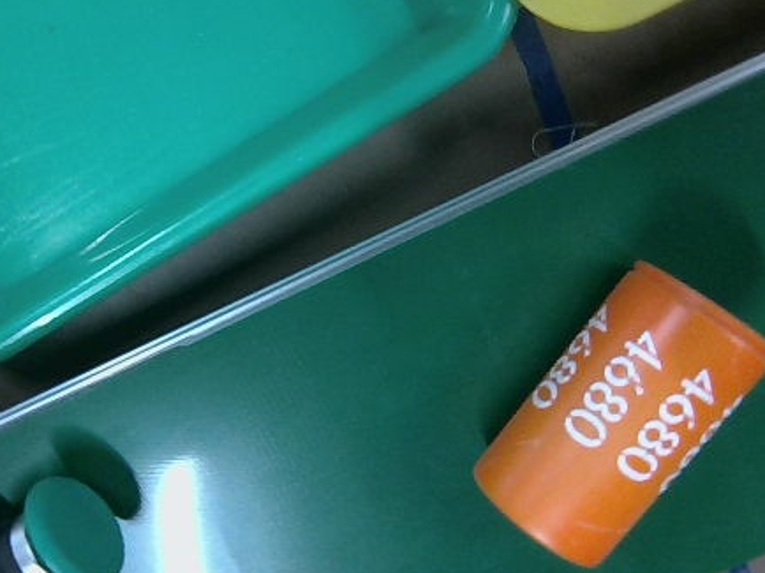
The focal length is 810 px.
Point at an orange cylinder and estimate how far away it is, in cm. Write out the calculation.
Pixel: (661, 365)
Opposite edges: (526, 532), (712, 302)
Span in pixels = √((712 − 526)² + (532 − 302)²) = 296 px
Physical span ≈ 8.2 cm
Depth = focal length × physical span / span in pixels = 810 × 8.2 / 296 = 22.4 cm
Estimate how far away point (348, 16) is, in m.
0.29
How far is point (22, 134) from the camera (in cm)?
30.2
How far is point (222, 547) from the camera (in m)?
0.27
